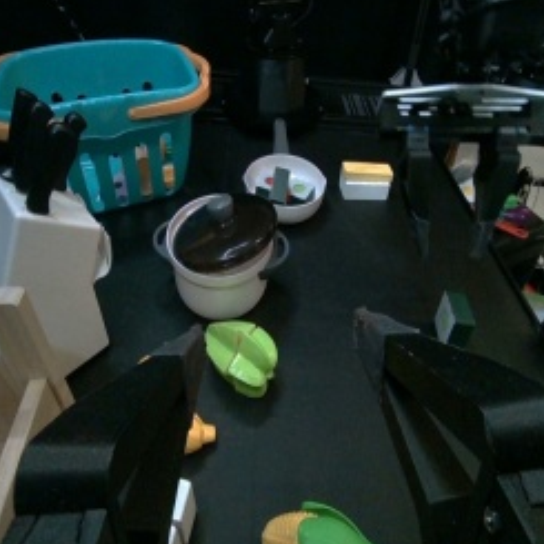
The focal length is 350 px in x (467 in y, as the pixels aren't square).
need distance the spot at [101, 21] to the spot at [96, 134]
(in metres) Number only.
0.451
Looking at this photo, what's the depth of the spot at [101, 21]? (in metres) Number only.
0.755
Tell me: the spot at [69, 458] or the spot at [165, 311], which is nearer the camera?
spot at [69, 458]
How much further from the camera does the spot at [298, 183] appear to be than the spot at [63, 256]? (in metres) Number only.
0.249
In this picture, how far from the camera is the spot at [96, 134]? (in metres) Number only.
0.435
